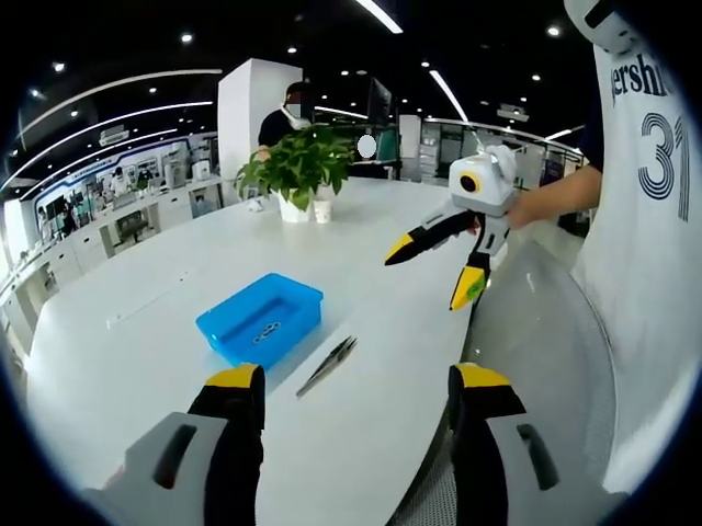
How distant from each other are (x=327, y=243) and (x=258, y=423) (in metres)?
0.57

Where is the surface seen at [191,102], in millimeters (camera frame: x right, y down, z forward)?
(-3418, -3417, 3029)

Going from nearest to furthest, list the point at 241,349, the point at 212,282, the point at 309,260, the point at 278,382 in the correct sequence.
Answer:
the point at 278,382 → the point at 241,349 → the point at 212,282 → the point at 309,260

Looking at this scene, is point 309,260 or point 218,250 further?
point 218,250

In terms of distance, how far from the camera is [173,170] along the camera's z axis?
7.733 ft

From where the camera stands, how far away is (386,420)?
0.21m

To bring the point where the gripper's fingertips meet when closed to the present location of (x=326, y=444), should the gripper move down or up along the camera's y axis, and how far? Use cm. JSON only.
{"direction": "down", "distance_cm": 12.9}

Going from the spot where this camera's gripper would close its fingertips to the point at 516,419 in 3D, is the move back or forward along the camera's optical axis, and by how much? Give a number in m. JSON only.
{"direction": "back", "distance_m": 0.063}

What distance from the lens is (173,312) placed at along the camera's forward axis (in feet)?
1.15

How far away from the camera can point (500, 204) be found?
0.22 metres

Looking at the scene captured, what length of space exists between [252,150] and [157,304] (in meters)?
2.98

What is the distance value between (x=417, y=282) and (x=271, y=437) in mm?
384

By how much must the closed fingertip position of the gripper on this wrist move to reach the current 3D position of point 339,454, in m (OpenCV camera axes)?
(-0.018, 0.135, 0.061)

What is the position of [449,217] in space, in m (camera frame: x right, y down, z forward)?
(0.120, -0.059, 0.270)

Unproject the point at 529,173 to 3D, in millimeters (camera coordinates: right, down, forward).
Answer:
(4310, -2237, 4148)

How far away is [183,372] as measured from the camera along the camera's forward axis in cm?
24.2

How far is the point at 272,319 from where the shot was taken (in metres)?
0.36

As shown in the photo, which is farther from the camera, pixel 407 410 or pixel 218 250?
pixel 218 250

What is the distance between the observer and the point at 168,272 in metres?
0.48

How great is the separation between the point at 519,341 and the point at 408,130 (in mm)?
6151

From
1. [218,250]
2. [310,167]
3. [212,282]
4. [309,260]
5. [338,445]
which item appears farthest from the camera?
[310,167]

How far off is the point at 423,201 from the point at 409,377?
1.03 meters

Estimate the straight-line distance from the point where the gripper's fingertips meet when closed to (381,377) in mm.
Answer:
178

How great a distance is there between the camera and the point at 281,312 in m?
0.38

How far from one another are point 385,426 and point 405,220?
28.19 inches

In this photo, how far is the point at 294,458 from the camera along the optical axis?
16.8cm
